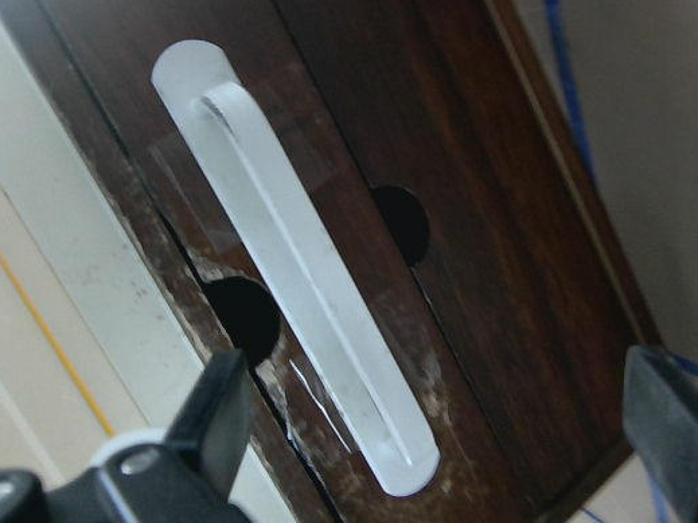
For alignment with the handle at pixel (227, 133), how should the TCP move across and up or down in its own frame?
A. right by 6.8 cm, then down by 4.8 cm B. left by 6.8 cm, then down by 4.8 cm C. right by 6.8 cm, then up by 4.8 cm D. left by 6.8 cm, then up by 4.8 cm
D.
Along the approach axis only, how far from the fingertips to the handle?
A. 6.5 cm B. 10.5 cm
A.
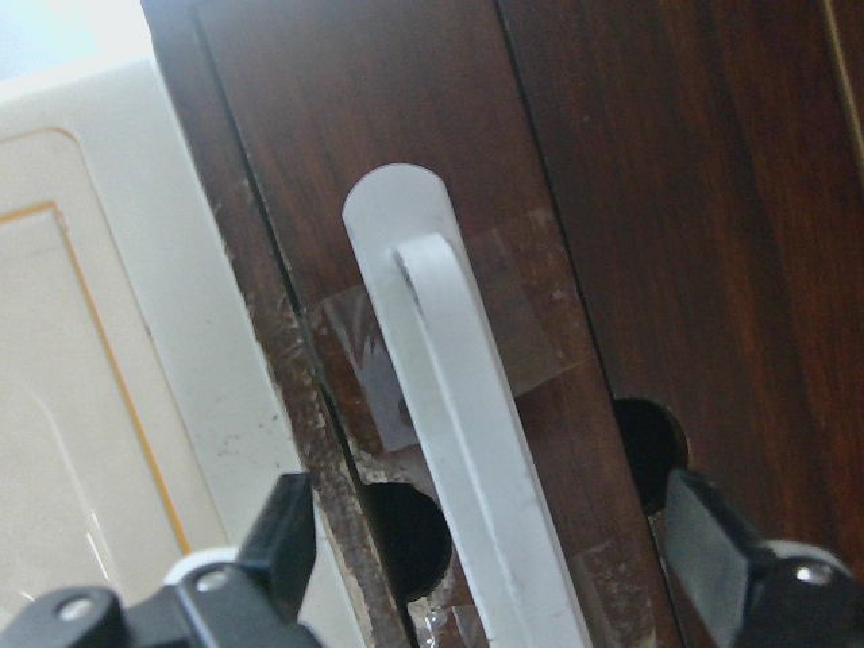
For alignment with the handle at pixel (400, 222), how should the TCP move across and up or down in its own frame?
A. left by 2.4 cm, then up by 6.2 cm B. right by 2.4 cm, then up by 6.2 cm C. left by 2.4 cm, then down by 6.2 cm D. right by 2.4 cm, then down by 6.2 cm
A.
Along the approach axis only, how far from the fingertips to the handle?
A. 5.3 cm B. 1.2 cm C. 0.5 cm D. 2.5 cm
D.
